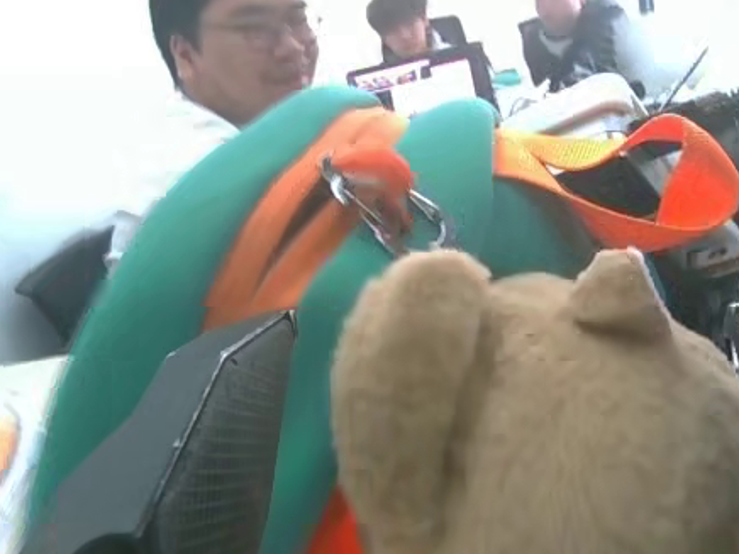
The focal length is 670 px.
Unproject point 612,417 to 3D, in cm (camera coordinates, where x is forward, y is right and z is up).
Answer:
(9.3, 3.5, -2.0)

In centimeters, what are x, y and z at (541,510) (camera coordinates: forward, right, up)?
(9.0, 2.4, -3.2)

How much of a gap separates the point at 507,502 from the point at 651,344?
0.110ft

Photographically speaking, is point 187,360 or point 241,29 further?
point 241,29

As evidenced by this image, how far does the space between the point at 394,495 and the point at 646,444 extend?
37 mm

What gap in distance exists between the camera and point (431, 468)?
0.098 metres

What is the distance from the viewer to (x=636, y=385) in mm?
96

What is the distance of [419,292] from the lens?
0.325 ft

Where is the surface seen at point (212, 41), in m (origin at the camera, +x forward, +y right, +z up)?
(0.929, -0.210, 0.320)

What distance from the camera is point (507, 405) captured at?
0.324ft

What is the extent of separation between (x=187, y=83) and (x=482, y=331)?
93.9 cm

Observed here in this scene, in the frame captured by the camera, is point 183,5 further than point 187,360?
Yes

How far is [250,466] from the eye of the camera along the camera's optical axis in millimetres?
83

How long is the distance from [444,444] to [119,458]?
0.049 metres

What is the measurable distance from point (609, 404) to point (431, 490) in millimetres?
29

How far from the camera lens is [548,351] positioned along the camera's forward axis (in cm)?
10.2

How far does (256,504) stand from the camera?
0.086 metres

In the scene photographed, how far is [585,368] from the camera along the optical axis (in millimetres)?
99

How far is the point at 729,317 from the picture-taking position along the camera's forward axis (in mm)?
95
